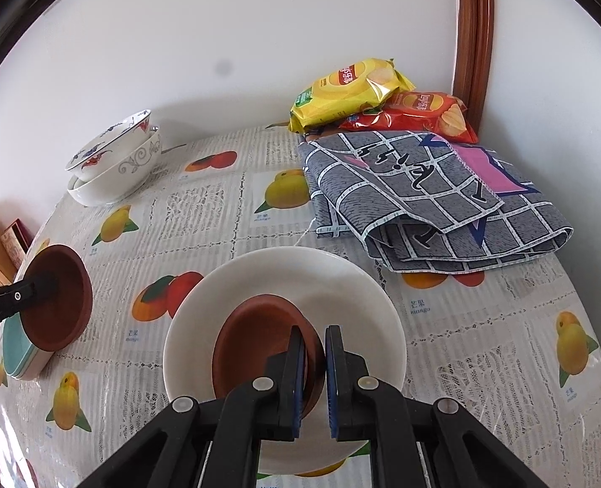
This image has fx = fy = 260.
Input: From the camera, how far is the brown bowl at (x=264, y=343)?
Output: Around 4.7 in.
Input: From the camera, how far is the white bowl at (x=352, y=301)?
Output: Around 5.5 in.
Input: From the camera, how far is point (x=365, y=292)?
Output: Around 5.3 in.
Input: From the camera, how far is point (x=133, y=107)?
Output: Around 15.3 in.
